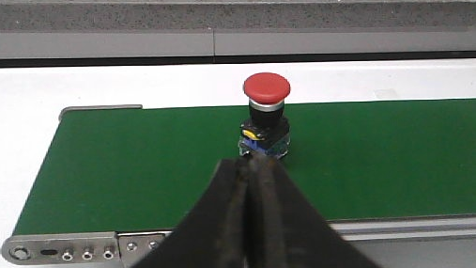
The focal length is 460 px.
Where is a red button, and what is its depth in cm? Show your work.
Pixel: (267, 88)
Endpoints: (243, 88), (289, 88)
Span in the image = 289 - 243 = 46 px
Actual span ~ 3.6 cm
Distance = focal length * actual span / span in the image = 460 * 3.6 / 46 = 36.0 cm
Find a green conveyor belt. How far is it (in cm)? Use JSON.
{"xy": [122, 169], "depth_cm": 39.0}
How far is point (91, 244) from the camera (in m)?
0.33
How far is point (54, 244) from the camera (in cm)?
33.0
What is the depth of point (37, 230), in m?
0.34
